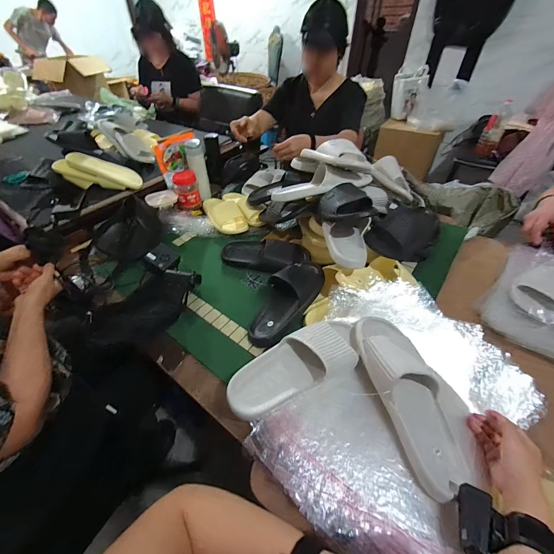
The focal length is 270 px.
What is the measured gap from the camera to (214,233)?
0.914 meters

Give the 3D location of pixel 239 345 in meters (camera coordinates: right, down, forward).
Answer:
(-0.088, 0.156, 0.622)

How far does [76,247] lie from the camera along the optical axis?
0.859 meters

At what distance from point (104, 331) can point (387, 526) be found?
2.264 ft

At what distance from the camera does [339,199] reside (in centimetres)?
63.9

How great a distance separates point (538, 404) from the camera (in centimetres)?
48.8

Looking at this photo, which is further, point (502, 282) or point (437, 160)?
point (437, 160)

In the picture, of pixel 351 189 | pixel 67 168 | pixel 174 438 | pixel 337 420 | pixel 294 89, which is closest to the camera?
pixel 337 420

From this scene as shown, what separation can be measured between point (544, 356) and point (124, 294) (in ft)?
3.190

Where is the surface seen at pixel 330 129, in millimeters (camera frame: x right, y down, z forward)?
(225, -633, 1147)

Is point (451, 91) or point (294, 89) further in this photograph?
point (451, 91)

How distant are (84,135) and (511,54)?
2197mm

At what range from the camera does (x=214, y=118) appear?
1.609m

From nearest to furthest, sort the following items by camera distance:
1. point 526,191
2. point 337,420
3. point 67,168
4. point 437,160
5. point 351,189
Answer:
point 337,420
point 351,189
point 67,168
point 526,191
point 437,160

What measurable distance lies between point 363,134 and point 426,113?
2.755 feet

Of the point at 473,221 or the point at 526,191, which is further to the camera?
the point at 526,191

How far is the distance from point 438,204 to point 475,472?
0.968m

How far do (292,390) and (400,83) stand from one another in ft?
7.198

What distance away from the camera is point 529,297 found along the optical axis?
25.83 inches

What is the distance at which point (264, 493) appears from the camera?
0.454 metres

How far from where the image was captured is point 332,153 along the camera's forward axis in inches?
27.32

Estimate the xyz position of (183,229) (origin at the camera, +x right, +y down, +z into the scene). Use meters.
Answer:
(-0.325, -0.166, 0.912)

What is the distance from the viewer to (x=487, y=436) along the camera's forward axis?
0.481m
